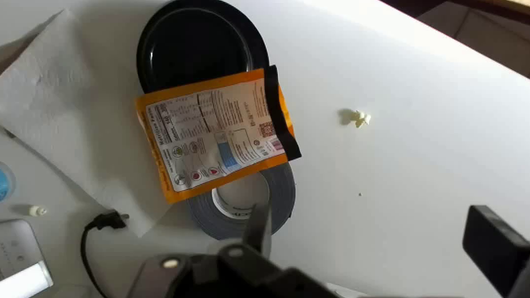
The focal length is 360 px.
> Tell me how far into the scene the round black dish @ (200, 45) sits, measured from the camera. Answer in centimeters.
about 45.9 cm
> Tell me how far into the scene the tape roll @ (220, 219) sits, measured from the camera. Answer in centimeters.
about 51.6 cm
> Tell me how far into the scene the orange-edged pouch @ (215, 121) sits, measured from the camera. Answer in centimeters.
about 44.7 cm
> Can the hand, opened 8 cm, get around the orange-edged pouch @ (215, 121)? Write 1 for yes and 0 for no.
0
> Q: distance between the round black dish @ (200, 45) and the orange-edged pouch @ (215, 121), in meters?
about 0.102 m
